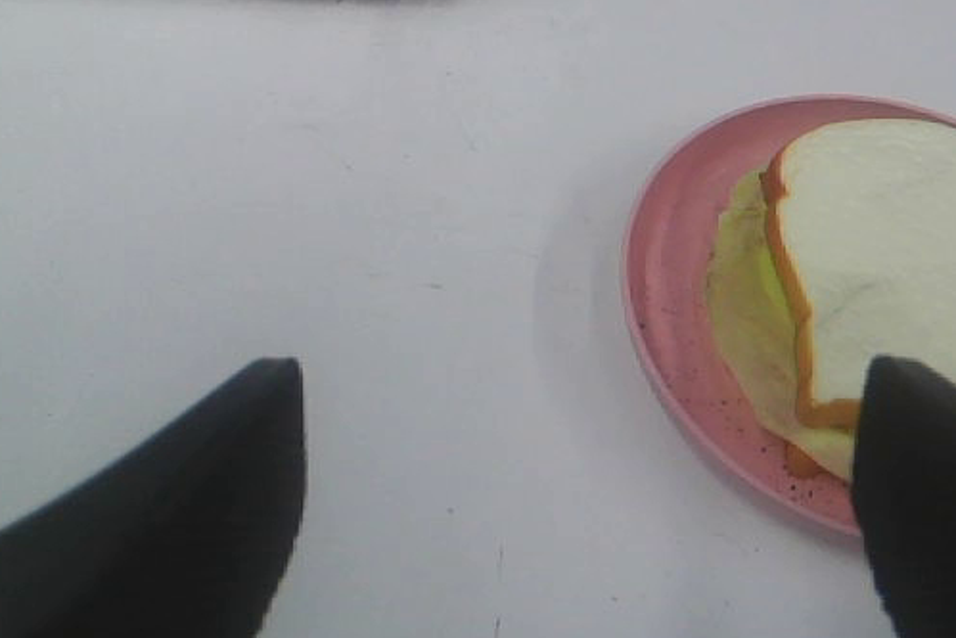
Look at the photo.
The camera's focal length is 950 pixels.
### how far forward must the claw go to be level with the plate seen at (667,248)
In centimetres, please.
27.9 centimetres from the fingertips.

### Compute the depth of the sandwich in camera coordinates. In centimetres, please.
37.7 centimetres.

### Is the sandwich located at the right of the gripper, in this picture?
Yes.

